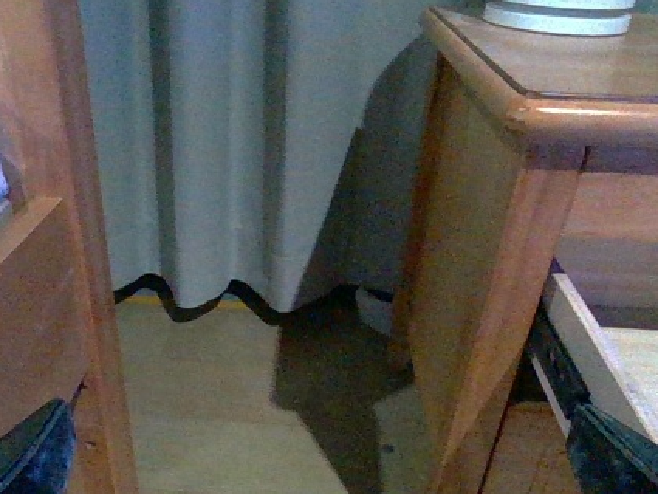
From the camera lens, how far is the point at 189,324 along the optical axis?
3.297ft

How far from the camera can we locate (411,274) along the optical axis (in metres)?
0.718

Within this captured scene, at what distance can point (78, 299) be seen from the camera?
18.73 inches

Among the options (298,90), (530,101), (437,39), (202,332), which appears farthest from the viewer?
(202,332)

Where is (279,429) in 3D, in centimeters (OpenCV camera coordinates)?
(-6.5, 23.9, 79.3)

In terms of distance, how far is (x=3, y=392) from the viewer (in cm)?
35.4

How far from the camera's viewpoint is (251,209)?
0.953 metres

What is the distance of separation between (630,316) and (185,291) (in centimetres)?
67.9

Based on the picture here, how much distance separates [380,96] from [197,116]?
9.53 inches

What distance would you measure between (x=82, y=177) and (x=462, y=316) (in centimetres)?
31.9

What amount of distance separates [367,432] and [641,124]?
1.791 feet

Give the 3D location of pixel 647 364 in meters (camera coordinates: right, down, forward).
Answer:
(0.204, 0.077, 0.414)

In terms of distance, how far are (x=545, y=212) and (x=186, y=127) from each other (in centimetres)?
55.3

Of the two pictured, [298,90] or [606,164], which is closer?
[606,164]

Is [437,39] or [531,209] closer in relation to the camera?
[531,209]

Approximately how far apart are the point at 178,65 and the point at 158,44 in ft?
0.162

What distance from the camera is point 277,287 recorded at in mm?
963

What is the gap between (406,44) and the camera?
2.636 ft

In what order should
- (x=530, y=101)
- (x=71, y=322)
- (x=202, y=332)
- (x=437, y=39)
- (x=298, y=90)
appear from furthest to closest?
(x=202, y=332)
(x=298, y=90)
(x=437, y=39)
(x=71, y=322)
(x=530, y=101)

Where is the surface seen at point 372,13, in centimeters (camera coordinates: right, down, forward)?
(5.1, -28.4, 78.7)

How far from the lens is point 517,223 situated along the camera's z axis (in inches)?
16.35

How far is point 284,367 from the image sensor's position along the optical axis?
3.019ft
